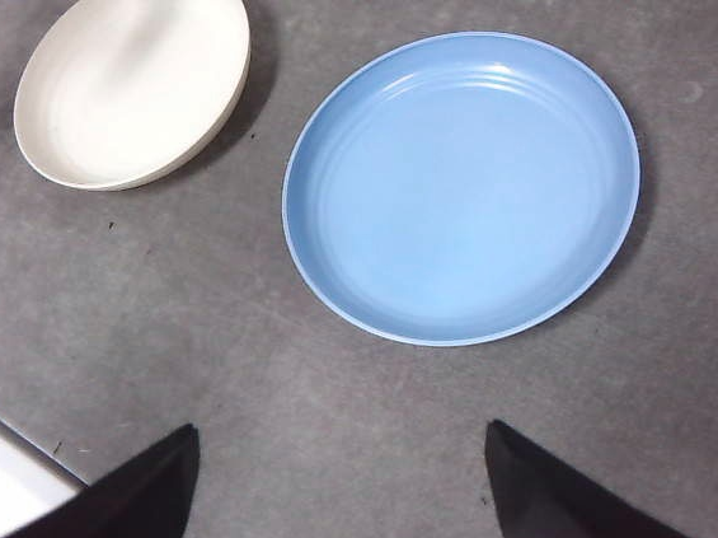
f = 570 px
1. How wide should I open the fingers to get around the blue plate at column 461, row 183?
around 199 mm
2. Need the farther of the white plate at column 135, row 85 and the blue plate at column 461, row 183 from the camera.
the white plate
